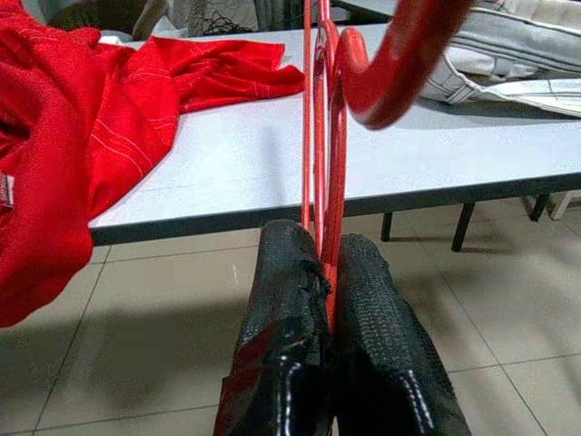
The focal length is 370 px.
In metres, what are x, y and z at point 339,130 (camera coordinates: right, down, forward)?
(0.011, -0.019, 0.081)

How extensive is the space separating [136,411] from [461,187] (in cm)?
88.2

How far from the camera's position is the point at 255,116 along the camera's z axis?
1.281ft

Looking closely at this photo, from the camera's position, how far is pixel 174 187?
28.1cm

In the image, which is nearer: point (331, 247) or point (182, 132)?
point (331, 247)

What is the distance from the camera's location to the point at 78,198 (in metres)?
0.241

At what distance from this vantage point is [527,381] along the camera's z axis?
0.877m

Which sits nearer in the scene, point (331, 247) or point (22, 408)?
point (331, 247)

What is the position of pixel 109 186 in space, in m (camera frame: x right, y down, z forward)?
(-0.127, -0.022, 0.262)

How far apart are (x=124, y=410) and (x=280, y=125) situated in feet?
2.654

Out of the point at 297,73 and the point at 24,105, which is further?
the point at 297,73

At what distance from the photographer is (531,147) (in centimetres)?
31.2

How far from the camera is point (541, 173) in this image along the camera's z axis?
0.911ft

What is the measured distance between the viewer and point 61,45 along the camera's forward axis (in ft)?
1.163

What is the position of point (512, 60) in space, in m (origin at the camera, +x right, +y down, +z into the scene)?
(0.243, -0.170, 0.393)

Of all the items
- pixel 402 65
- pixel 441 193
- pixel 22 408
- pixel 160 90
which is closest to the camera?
pixel 402 65

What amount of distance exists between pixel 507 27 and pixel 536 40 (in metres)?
0.031

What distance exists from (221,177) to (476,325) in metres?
0.969

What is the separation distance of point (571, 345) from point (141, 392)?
108.8cm

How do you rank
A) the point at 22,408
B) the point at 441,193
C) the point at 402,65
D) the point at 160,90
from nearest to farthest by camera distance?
the point at 402,65, the point at 441,193, the point at 160,90, the point at 22,408

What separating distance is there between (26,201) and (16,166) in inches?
3.31

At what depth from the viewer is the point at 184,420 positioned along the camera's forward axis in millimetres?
829

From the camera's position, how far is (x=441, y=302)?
107.2 cm
